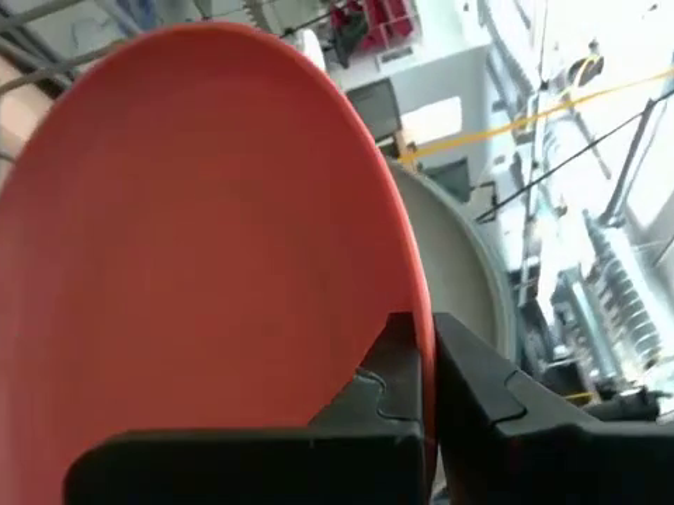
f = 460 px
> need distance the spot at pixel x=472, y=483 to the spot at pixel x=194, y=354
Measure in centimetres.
11.8 cm
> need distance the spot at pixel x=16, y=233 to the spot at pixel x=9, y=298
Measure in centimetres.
2.4 cm
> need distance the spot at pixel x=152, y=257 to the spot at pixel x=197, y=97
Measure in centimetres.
5.9 cm
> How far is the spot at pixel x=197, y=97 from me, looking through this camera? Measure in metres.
0.150 m from the camera.
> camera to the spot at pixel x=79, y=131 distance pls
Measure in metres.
It's roughly 0.165 m from the lens.
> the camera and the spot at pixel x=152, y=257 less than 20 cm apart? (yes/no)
Yes.
